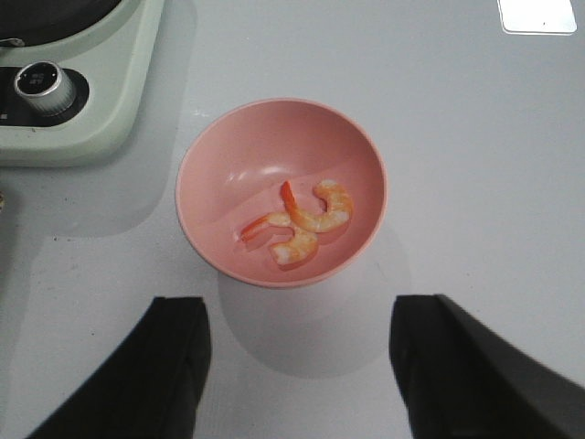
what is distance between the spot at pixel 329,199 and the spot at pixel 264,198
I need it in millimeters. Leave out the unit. 49
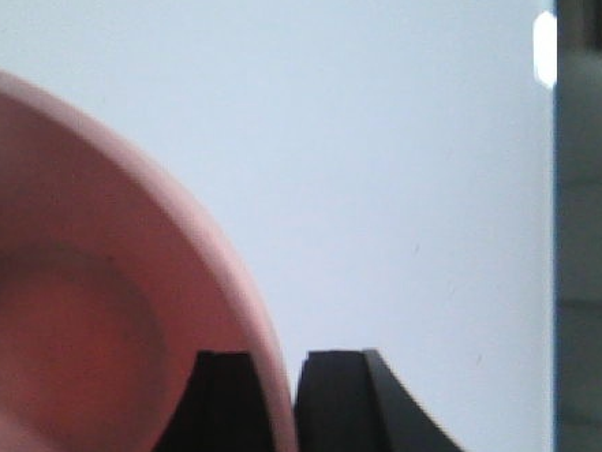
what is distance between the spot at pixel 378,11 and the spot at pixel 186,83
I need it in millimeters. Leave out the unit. 180
